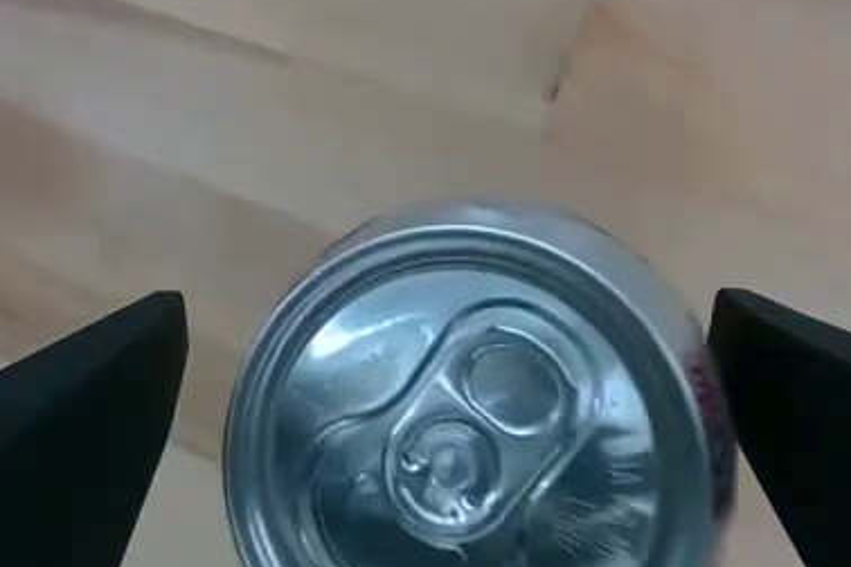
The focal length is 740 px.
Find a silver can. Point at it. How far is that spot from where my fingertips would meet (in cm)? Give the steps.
Where the fingertips would meet: pixel (467, 336), depth ≈ 10.9 cm
Silver can: pixel (478, 435), depth ≈ 8.2 cm
Ahead = object depth − fingertip depth = 8.2 − 10.9 = -2.7 cm
Right of the fingertips ≈ -0.1 cm
Down from the fingertips ≈ 0.7 cm
Straight-line distance = √(ahead² + right² + down²) = √((-2.7)² + (-0.1)² + 0.7²) = 2.8 cm
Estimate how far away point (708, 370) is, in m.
0.085
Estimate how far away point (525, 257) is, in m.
0.084
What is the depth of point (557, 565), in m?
0.080
